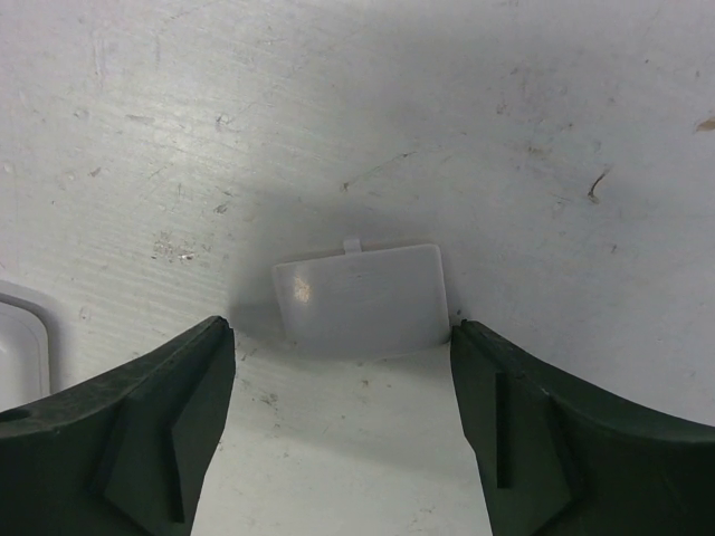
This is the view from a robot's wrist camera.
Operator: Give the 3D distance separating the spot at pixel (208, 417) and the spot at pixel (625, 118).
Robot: It's about 0.128 metres.
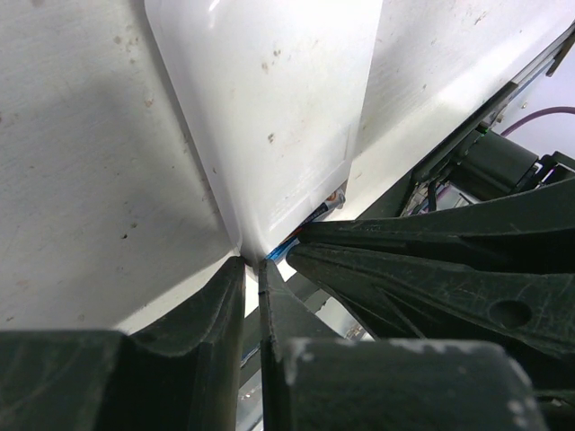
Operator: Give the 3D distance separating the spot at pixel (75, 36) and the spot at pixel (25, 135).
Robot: It's about 0.019 metres.
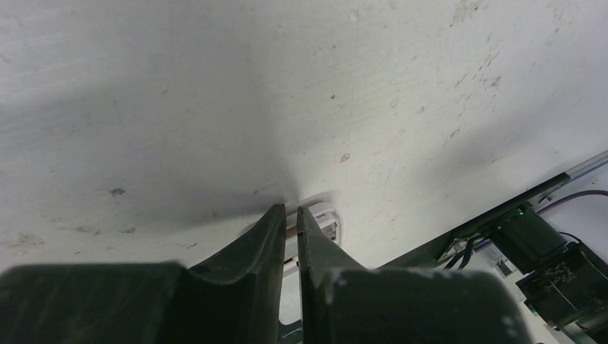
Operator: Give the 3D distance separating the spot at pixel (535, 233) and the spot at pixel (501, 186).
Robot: It's about 0.098 metres.
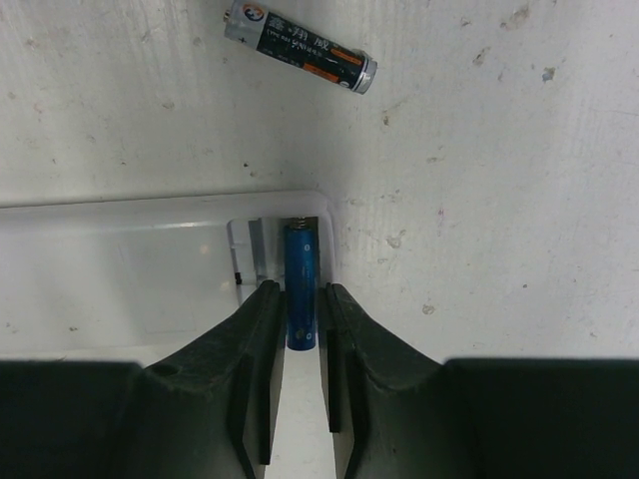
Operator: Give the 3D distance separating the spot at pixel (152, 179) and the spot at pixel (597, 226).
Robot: It's about 0.159 metres.
